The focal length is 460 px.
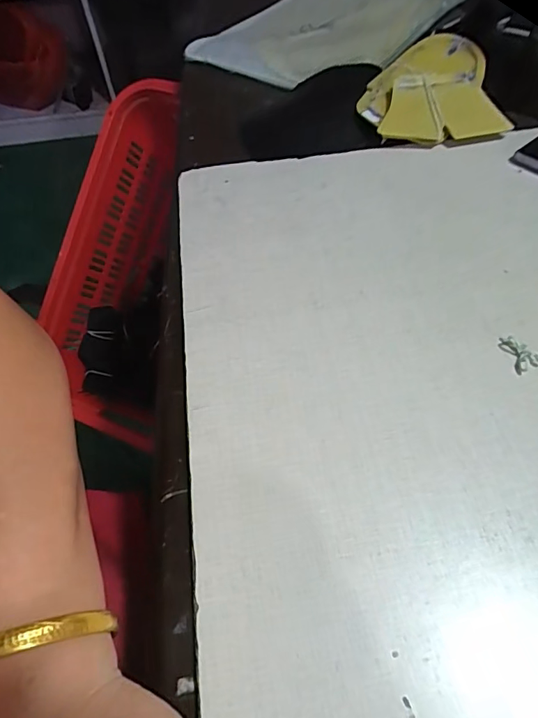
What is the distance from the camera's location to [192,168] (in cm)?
42.6

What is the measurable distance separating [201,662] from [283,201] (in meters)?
0.330

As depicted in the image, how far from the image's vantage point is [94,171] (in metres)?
0.781

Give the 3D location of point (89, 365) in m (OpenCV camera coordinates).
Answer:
(-0.334, 0.012, 0.864)

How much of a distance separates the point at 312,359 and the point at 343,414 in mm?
44

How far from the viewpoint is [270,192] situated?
0.403m

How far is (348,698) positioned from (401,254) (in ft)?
0.933

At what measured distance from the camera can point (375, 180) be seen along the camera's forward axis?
405mm

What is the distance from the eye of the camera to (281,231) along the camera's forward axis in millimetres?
374

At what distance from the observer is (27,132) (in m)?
1.735

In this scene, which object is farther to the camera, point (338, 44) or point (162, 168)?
point (162, 168)

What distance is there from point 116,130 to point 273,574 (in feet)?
2.596

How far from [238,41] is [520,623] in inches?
24.12

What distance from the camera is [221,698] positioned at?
0.664 ft

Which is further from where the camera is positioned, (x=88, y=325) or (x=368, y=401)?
(x=88, y=325)

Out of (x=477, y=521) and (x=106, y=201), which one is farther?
(x=106, y=201)

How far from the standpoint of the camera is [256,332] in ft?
1.045

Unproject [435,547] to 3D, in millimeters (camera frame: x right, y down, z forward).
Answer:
(84, 95, 234)

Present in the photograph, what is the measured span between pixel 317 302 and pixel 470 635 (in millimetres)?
213

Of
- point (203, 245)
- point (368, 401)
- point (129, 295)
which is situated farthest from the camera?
point (129, 295)

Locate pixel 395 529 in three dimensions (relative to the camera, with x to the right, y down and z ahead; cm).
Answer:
(6.5, 8.8, 24.0)

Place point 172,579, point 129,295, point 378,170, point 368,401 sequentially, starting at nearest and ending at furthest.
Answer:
point 172,579, point 368,401, point 378,170, point 129,295

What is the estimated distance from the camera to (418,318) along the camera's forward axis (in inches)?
12.63
